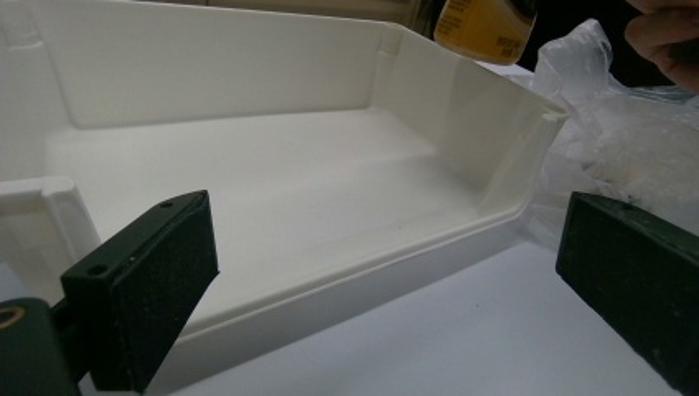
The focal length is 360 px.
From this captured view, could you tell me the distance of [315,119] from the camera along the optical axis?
327 millimetres

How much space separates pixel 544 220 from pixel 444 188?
72 millimetres

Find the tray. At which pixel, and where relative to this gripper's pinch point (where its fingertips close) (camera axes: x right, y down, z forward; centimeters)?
(462, 106), offset (8.1, -7.6, 17.7)

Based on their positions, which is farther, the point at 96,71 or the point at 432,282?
the point at 96,71

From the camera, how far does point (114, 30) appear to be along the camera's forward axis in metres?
0.228

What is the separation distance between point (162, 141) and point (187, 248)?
20.6 cm

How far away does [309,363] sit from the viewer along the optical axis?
153 millimetres

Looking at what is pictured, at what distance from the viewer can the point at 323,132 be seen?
12.27 inches

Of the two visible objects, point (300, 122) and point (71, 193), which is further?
point (300, 122)

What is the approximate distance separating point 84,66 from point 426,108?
0.843 ft

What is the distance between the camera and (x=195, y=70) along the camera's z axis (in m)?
0.266

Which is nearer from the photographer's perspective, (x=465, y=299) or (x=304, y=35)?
(x=465, y=299)

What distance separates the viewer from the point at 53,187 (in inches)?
3.53

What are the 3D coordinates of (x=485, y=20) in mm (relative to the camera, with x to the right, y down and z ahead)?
(84, -110, 220)

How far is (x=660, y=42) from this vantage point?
0.195 meters

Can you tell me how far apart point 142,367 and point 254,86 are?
0.871 ft

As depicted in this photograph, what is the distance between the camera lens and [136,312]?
0.207 feet

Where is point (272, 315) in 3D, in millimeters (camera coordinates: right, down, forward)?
(-35, 54, 165)

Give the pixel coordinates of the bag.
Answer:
(610, 141)
